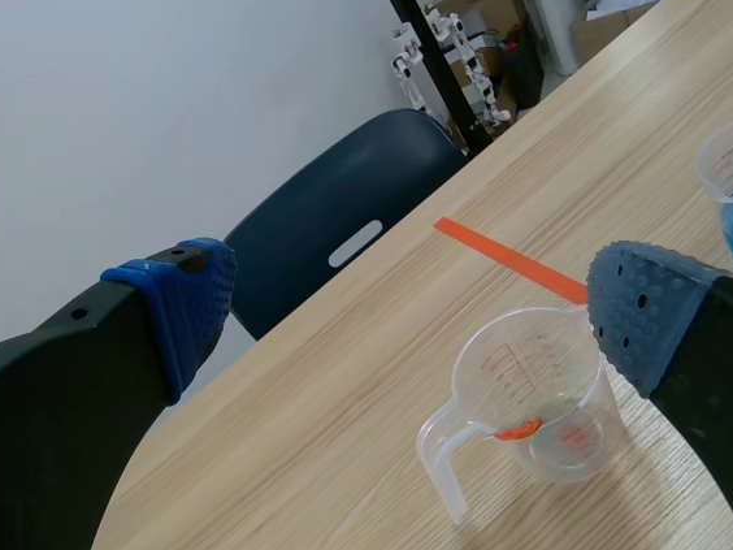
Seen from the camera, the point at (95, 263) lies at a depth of 0.958 m.
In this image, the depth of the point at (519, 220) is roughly 0.548 m.
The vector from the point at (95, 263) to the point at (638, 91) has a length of 0.929 m.
